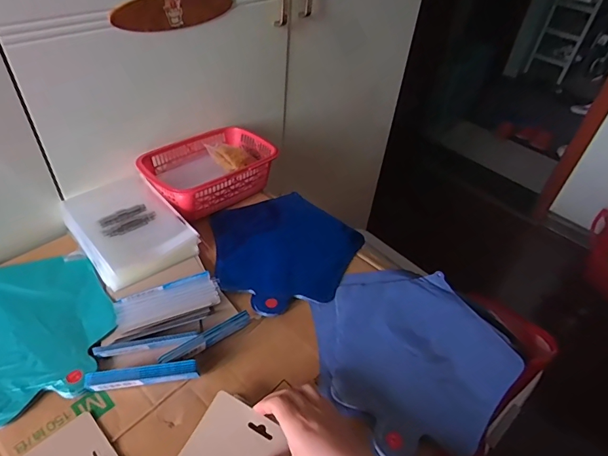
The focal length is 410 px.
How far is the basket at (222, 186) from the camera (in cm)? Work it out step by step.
Edges: (158, 191), (277, 148)
Actual span ~ 21.7 cm
Span in pixels = sqrt((277 - 158)**2 + (191 - 148)**2) = 127 px
Depth = focal length * actual span / span in pixels = 410 * 21.7 / 127 = 70.1 cm
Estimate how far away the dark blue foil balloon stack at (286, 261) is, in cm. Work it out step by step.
Edges: (214, 242), (364, 242)
Actual span ~ 22.9 cm
Span in pixels = 364 - 214 = 150 px
Depth = focal length * actual span / span in pixels = 410 * 22.9 / 150 = 62.6 cm
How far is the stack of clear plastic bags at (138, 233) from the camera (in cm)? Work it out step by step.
Edges: (81, 249), (173, 207)
Actual span ~ 14.8 cm
Span in pixels = sqrt((173 - 81)**2 + (249 - 207)**2) = 101 px
Depth = focal length * actual span / span in pixels = 410 * 14.8 / 101 = 60.1 cm
